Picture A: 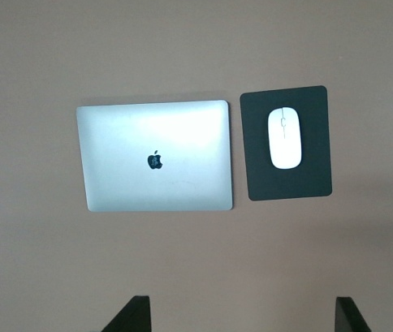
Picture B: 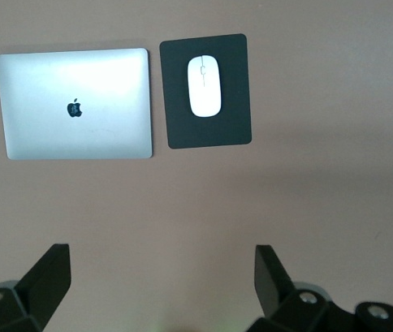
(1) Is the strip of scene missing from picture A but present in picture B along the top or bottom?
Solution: bottom
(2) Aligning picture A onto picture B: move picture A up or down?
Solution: up
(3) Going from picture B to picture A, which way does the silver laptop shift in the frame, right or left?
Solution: right
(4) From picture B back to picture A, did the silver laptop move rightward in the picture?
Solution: yes
